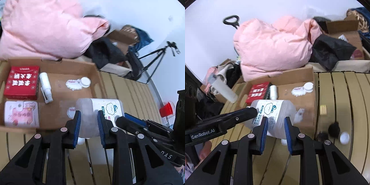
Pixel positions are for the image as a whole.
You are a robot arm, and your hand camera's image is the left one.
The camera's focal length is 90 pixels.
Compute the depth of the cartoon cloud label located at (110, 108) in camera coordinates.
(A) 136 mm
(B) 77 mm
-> (A) 136 mm
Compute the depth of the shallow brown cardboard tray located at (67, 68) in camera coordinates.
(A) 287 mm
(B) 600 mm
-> (A) 287 mm
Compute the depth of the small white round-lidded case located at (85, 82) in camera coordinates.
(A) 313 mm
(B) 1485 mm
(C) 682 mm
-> (A) 313 mm
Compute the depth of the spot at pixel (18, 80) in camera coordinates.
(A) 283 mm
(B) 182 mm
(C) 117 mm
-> (B) 182 mm
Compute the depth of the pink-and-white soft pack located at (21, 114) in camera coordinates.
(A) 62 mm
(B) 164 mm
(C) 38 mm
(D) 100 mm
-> (B) 164 mm
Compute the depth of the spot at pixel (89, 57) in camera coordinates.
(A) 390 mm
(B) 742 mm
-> (A) 390 mm
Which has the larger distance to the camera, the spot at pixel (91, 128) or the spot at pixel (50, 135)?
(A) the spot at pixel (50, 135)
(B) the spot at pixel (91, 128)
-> (B) the spot at pixel (91, 128)
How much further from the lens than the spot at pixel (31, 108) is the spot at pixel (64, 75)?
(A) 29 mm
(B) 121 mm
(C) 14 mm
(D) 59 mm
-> (B) 121 mm
